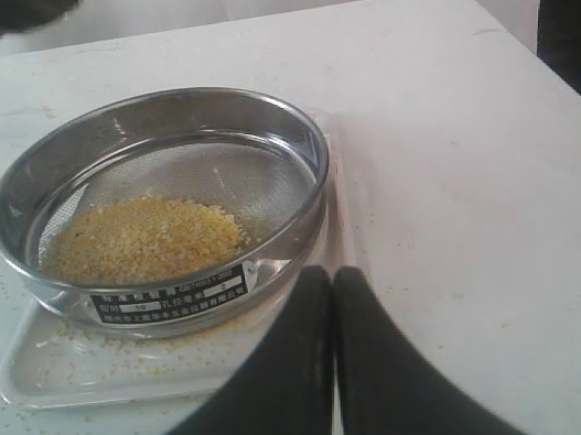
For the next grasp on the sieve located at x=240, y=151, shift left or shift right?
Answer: Left
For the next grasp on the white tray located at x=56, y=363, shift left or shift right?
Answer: Left
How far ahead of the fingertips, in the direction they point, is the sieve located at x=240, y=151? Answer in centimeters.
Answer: 31.9 centimeters
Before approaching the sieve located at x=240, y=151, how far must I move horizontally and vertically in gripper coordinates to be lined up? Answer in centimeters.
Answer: Left 6.4 centimeters and down 7.0 centimeters
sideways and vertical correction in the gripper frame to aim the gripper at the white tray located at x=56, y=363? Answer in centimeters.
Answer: Left 14.7 centimeters and down 13.5 centimeters
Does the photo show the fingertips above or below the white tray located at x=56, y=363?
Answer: Above
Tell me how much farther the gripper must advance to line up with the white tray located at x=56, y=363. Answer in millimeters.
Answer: 148 millimeters
